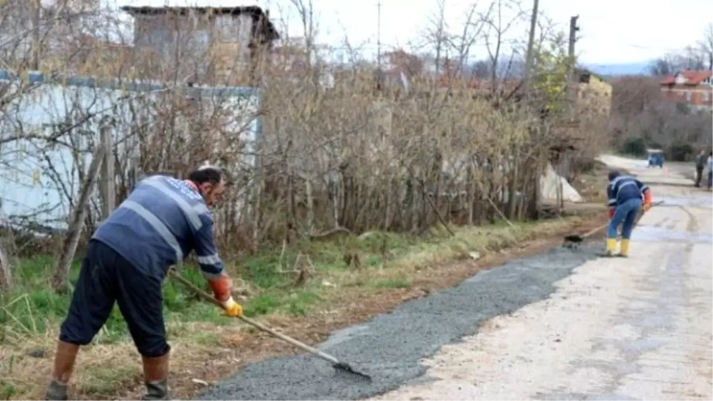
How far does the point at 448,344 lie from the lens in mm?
8820

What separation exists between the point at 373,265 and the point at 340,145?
2.36m

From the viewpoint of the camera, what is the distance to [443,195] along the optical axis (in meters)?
18.8

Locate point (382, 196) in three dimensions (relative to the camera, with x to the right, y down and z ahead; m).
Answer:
(0.44, -0.07, 16.44)

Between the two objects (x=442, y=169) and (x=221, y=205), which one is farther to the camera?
(x=442, y=169)

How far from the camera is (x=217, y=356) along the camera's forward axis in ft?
26.2

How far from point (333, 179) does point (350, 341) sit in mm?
6985

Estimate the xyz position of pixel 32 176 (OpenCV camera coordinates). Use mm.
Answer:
(-2953, -222, 8820)

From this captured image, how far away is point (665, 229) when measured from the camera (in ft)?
73.8

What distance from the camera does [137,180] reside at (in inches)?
428

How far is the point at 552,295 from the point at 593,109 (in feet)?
85.0

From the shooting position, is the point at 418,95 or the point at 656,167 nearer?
the point at 418,95

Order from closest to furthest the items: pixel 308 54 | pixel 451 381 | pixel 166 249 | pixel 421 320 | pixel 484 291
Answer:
pixel 166 249
pixel 451 381
pixel 421 320
pixel 484 291
pixel 308 54

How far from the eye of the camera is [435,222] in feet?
59.0

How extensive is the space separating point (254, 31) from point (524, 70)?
12.3 metres

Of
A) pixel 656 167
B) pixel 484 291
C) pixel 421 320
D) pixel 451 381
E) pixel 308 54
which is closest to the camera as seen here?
pixel 451 381

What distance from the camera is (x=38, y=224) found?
35.3 feet

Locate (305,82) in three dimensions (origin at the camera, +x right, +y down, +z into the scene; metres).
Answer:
(-0.74, -1.71, 14.01)

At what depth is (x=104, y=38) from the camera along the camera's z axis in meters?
11.1

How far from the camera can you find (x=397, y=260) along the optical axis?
14.3 m

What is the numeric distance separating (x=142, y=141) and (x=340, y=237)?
5088 millimetres

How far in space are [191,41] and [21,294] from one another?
4344 millimetres
